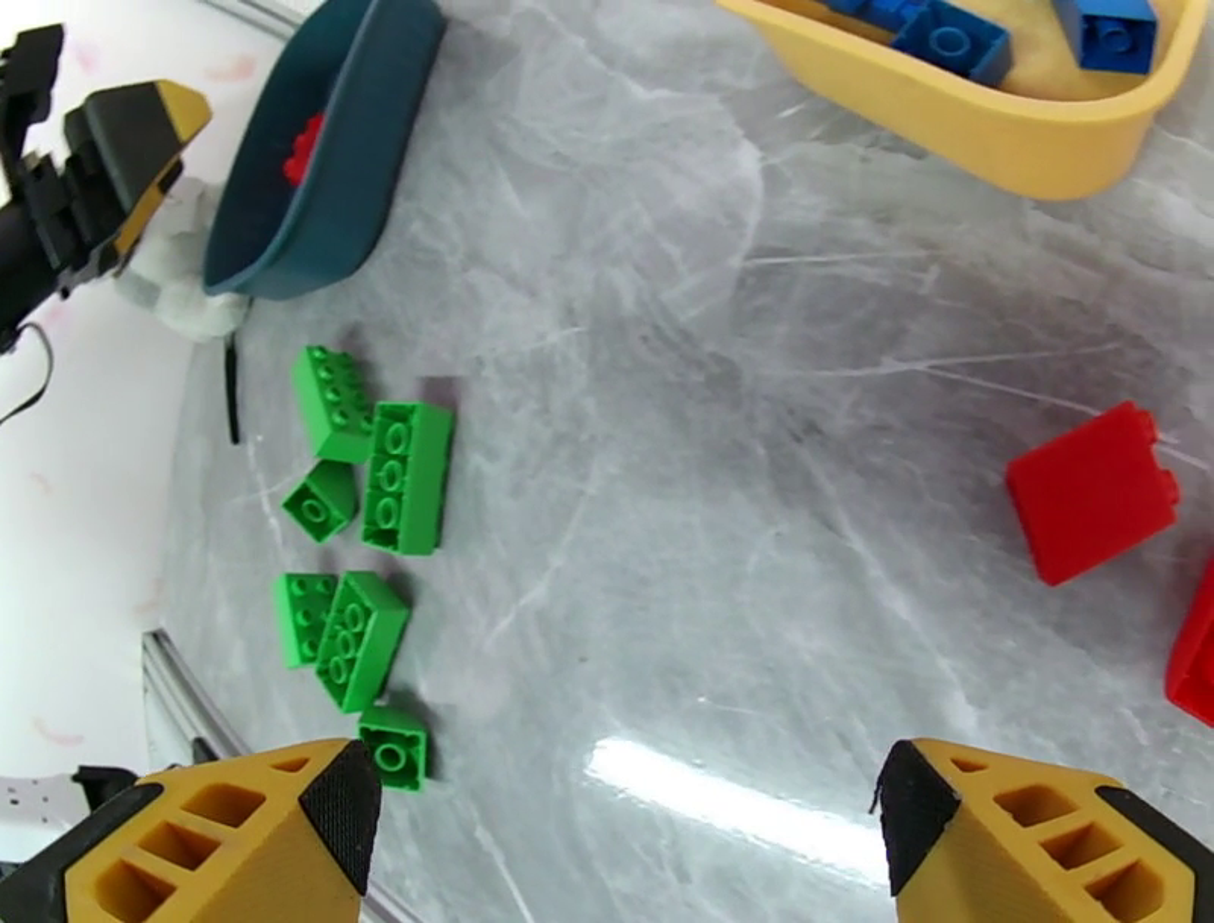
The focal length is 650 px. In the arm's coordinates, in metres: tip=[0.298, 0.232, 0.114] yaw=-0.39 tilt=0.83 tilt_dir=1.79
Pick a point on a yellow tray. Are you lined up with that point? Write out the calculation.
Yellow tray: at (1059, 132)
Where the gripper would land if it went straight down: (819, 680)
Offset right in the picture ~ 0.088 m
Offset up in the picture ~ 0.124 m
Picture right, in the arm's axes = (cos(yaw), sin(yaw)) = (cos(-0.39), sin(-0.39)) = (0.925, -0.380)
Picture up, in the arm's axes = (-sin(yaw), cos(yaw)) = (0.380, 0.925)
Move = offset right * picture right + offset up * picture up = 0.088 * (0.925, -0.380) + 0.124 * (0.380, 0.925) = (0.129, 0.081) m
New position = tip + move = (0.298, 0.232) + (0.129, 0.081) = (0.427, 0.313) m
Distance to move = sqrt(0.129**2 + 0.081**2) = 0.152 m
Lined up (within 0.02 m)? 0.152 >= 0.02, so no
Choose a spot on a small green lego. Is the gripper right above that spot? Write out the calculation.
Small green lego: at (393, 735)
Where the gripper would land if it went straight down: (819, 680)
Offset right in the picture ~ -0.185 m
Offset up in the picture ~ -0.042 m
Picture right, in the arm's axes = (cos(yaw), sin(yaw)) = (cos(-0.39), sin(-0.39)) = (0.925, -0.380)
Picture up, in the arm's axes = (-sin(yaw), cos(yaw)) = (0.380, 0.925)
Move = offset right * picture right + offset up * picture up = -0.185 * (0.925, -0.380) + (-0.042) * (0.380, 0.925) = (-0.187, 0.031) m
New position = tip + move = (0.298, 0.232) + (-0.187, 0.031) = (0.111, 0.263) m
Distance to move = sqrt((-0.187)**2 + 0.031**2) = 0.190 m
Lined up (within 0.02 m)? 0.190 >= 0.02, so no
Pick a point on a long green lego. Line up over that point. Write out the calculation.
Long green lego: at (369, 617)
Where the gripper would land if it went straight down: (819, 680)
Offset right in the picture ~ -0.194 m
Offset up in the picture ~ 0.012 m
Picture right, in the arm's axes = (cos(yaw), sin(yaw)) = (cos(-0.39), sin(-0.39)) = (0.925, -0.380)
Picture up, in the arm's axes = (-sin(yaw), cos(yaw)) = (0.380, 0.925)
Move = offset right * picture right + offset up * picture up = -0.194 * (0.925, -0.380) + 0.012 * (0.380, 0.925) = (-0.175, 0.085) m
New position = tip + move = (0.298, 0.232) + (-0.175, 0.085) = (0.123, 0.317) m
Distance to move = sqrt((-0.175)**2 + 0.085**2) = 0.195 m
Lined up already (within 0.02 m)? 0.195 >= 0.02, so no
